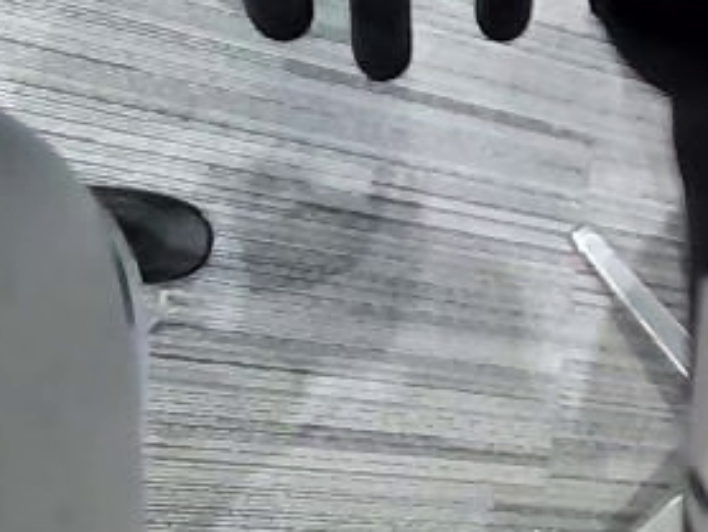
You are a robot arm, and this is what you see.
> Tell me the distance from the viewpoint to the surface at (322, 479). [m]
0.586 m
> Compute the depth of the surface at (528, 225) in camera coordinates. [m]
0.621 m
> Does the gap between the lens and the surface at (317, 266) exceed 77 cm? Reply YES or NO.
NO
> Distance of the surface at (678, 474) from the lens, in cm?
65.2 cm
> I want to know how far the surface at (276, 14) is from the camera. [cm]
16.9 cm
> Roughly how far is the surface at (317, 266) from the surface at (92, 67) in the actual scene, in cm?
20.6 cm
